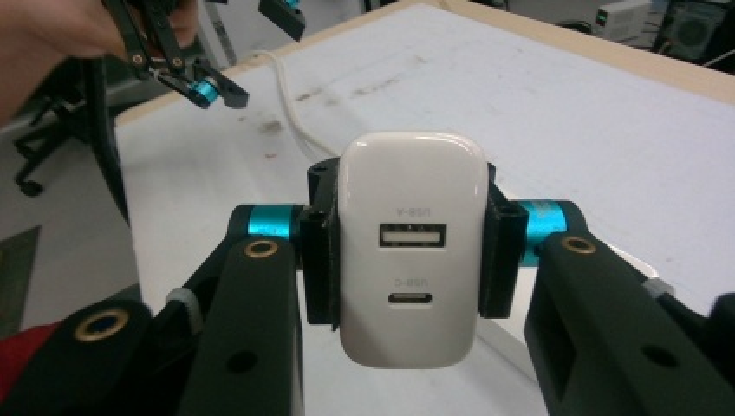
### Verify: the glossy white plastic charger at pixel (411, 252) has smaller depth from the camera than the point at (276, 97). Return a boolean.
True

### Verify: the point at (63, 167) has smaller depth from the camera than the point at (392, 326). Return a boolean.
False

### Verify: the point at (359, 127) has smaller depth from the camera than the point at (113, 323). Return a boolean.
False

### How far is the point at (501, 276) from where the picture was taken, in cm?
9.0 centimetres

### What's the range from the camera to the point at (522, 253), in cm?
8.9 centimetres

### Give an estimate of the distance between the point at (359, 127) and the point at (522, 253). Give it in cm.
32.4 centimetres

### Roughly how far is the glossy white plastic charger at pixel (411, 252) from the point at (276, 97) in the actual scene, in cm?
43.0 centimetres

